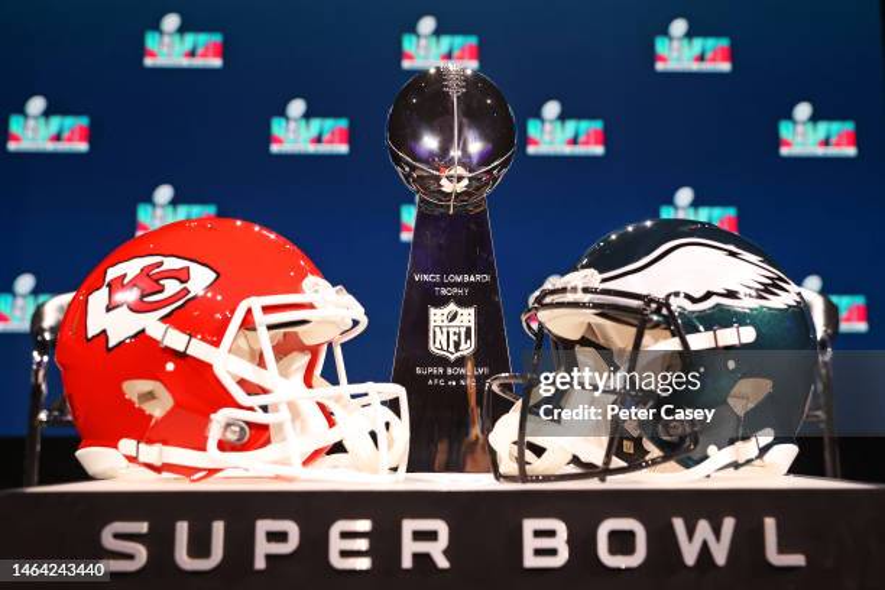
From the camera, how far is the red helmet shell at pixel (178, 300)? -> around 141 cm
In this picture, how far from the camera is the point at (152, 298)? -> around 142 cm
How much more depth does the silver football on trophy at pixel (451, 138) have than the red football helmet at pixel (221, 360)? -> around 42 cm
Depth estimate for the green football helmet at pixel (641, 356), please. -> around 141 cm
Say whether the point at (470, 340) sits closer to the lens than the point at (279, 314) does. Yes or no? -> no
